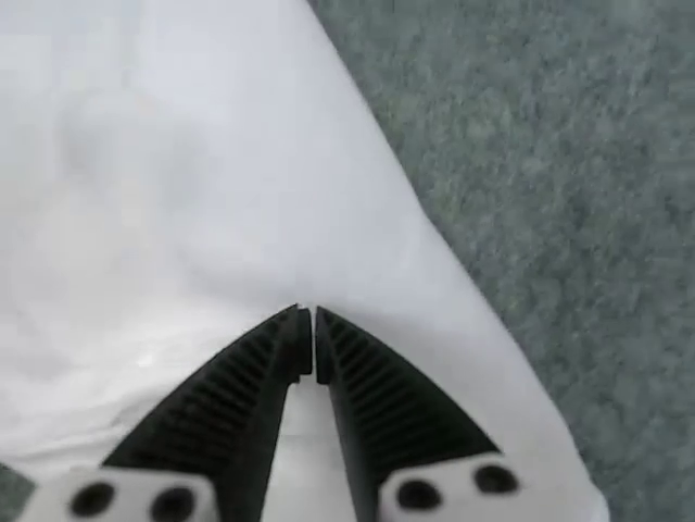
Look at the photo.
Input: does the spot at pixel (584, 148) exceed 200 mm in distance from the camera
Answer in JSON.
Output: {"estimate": false}
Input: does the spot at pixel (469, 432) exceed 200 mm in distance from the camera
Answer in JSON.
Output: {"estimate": false}
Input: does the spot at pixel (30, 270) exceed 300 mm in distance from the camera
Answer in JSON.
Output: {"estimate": false}
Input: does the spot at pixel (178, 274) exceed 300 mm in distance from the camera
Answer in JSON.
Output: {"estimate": false}
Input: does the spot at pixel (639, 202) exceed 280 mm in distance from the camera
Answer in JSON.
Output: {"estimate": false}
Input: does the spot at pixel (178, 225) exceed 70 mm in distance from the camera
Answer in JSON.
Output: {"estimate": true}
